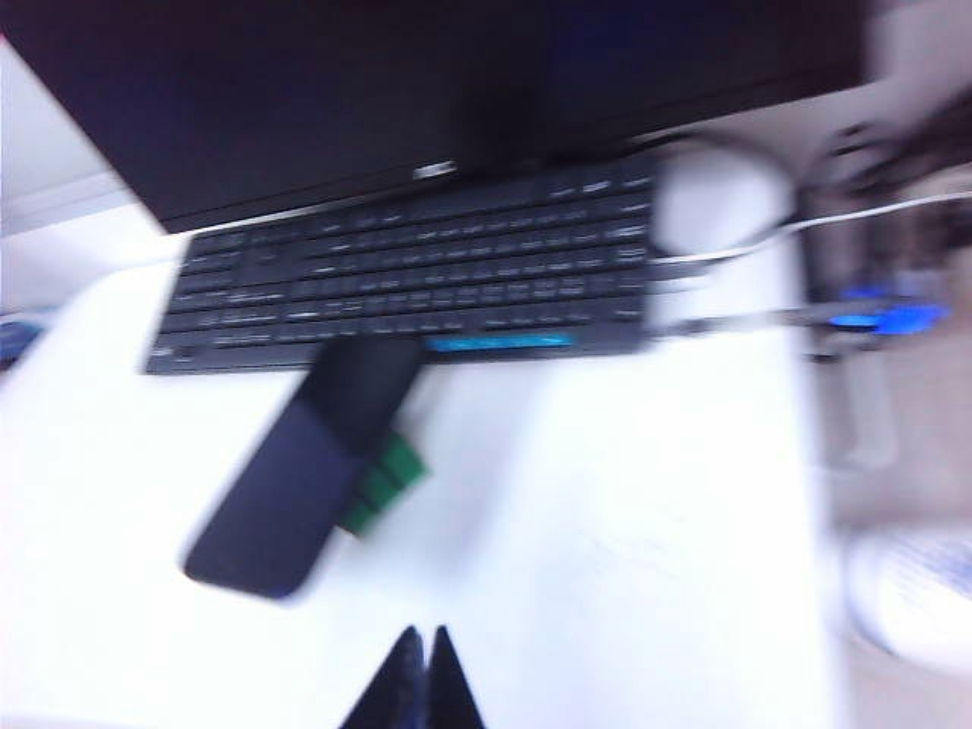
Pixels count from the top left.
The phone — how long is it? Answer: 16.3 cm
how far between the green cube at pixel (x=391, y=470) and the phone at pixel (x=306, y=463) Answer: 5.2 cm
